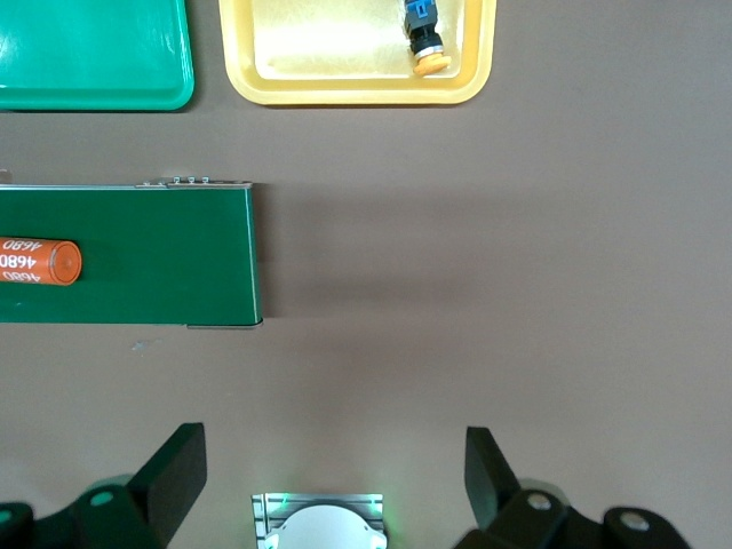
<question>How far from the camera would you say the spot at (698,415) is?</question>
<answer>About 61.2 centimetres.</answer>
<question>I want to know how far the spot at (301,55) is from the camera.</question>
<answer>About 45.8 centimetres.</answer>
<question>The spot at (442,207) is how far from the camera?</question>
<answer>About 51.4 centimetres.</answer>
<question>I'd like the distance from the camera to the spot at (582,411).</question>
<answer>About 61.0 centimetres.</answer>
